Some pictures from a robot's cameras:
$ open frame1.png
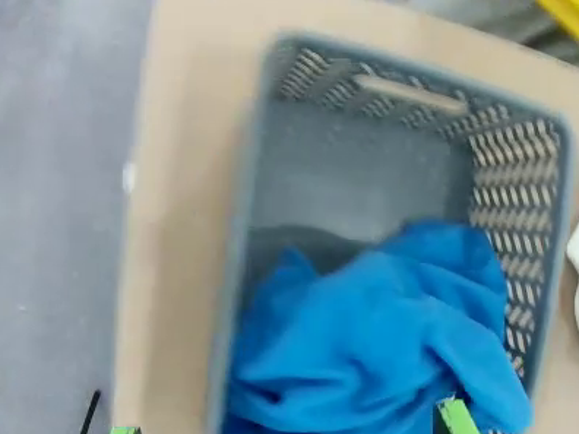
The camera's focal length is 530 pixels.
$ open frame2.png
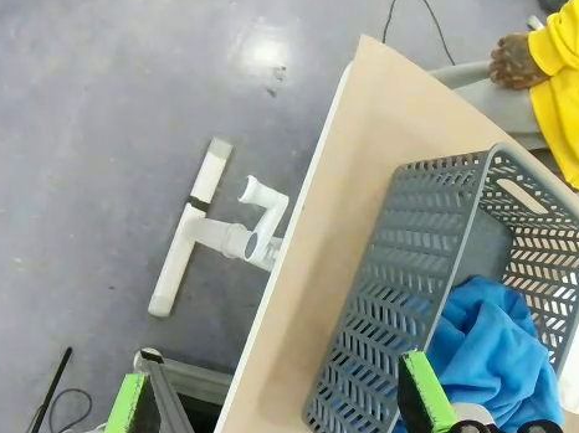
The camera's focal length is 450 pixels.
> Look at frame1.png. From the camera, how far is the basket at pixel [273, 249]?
~40.9 centimetres
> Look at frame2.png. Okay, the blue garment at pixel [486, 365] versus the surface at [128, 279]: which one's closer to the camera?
the blue garment at pixel [486, 365]
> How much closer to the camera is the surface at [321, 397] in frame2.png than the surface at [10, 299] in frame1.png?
78.1 centimetres
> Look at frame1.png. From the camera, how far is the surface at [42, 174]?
~118.2 centimetres
